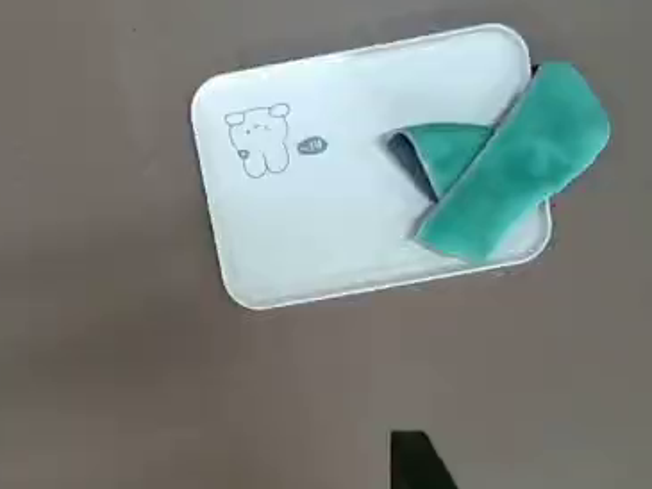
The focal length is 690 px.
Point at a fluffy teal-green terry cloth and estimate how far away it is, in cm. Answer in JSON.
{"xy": [488, 175], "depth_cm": 60.9}
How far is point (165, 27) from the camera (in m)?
0.63
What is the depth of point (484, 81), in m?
0.63
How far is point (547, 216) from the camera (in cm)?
63.9
